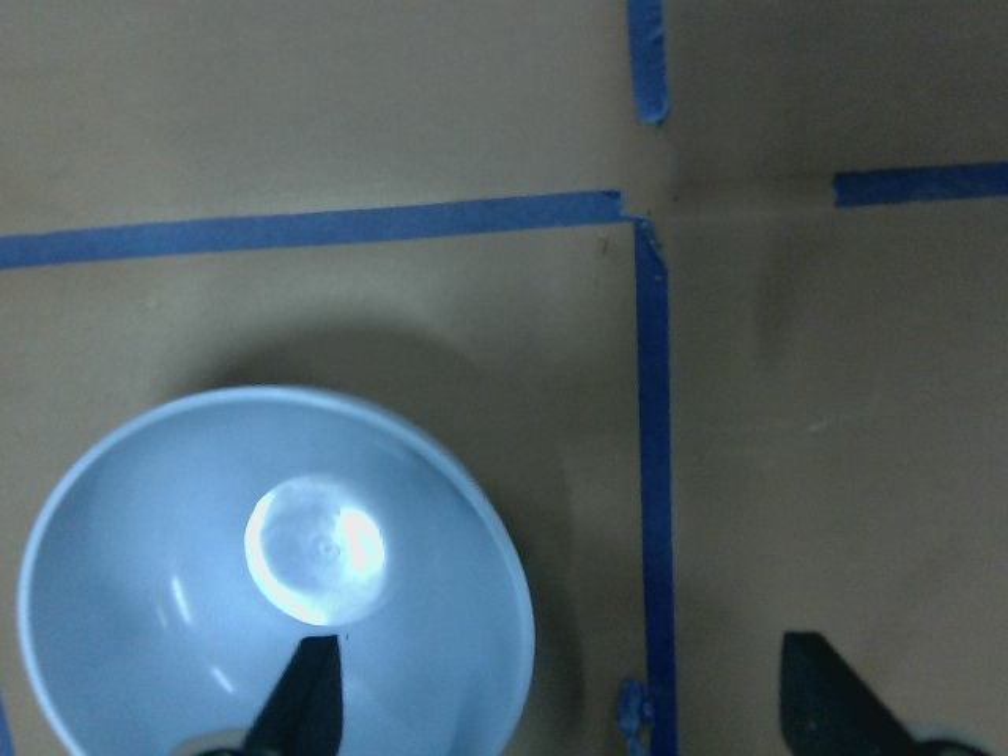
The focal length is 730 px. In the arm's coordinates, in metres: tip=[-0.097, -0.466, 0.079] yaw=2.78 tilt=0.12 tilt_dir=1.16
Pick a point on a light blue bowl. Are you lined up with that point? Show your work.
Light blue bowl: at (169, 602)
Going straight down, the gripper lands at: (547, 500)
Gap right in the image ≈ -0.120 m
Gap up in the image ≈ -0.027 m
Image right, in the arm's axes = (cos(yaw), sin(yaw)) = (cos(2.78), sin(2.78)) = (-0.935, 0.354)
Image up, in the arm's axes = (-sin(yaw), cos(yaw)) = (-0.354, -0.935)
Move = gap right * image right + gap up * image up = -0.120 * (-0.935, 0.354) + (-0.027) * (-0.354, -0.935) = (0.122, -0.017) m
Target = tip + move = (-0.097, -0.466) + (0.122, -0.017) = (0.025, -0.483) m
Length of the move = sqrt(0.122^2 + (-0.017)^2) = 0.123 m
Lined up (within 0.02 m)? 0.123 >= 0.02, so no
